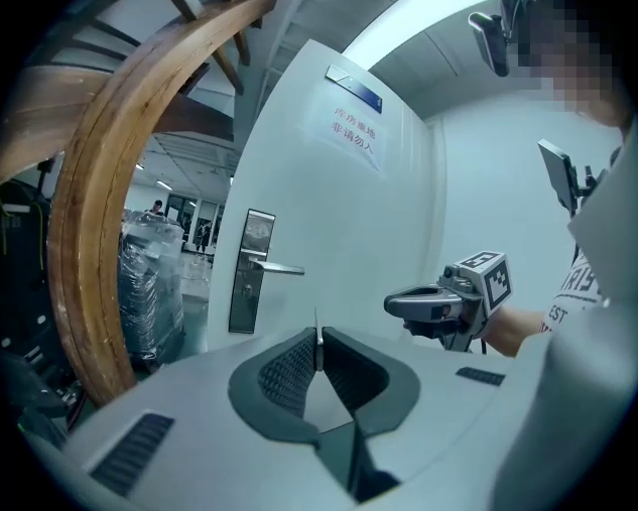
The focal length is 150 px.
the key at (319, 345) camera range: 10 cm.
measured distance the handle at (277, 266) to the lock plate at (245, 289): 12 cm.
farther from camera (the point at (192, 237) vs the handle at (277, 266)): The point at (192, 237).
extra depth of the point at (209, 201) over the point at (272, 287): 276 cm.
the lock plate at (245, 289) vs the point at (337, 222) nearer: The lock plate at (245, 289).
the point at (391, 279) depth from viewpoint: 62 cm.
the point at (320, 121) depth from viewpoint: 41 cm.
